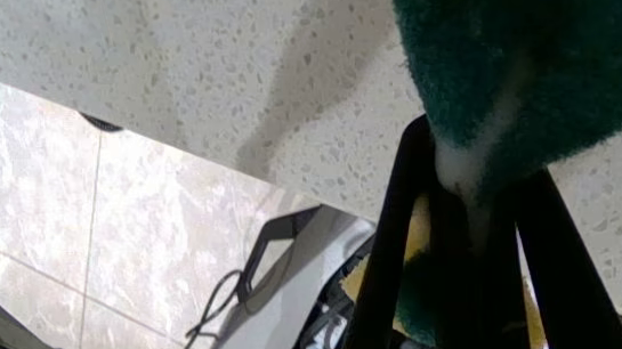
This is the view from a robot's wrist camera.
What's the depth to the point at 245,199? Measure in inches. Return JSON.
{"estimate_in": 54.8}
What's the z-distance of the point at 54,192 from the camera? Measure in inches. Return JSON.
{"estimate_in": 64.7}
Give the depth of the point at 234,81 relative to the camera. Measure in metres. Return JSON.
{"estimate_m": 0.306}
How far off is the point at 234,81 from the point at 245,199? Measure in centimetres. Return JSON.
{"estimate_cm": 109.4}
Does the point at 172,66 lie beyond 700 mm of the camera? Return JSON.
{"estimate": false}
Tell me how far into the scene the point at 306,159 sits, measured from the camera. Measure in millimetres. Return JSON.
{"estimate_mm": 294}
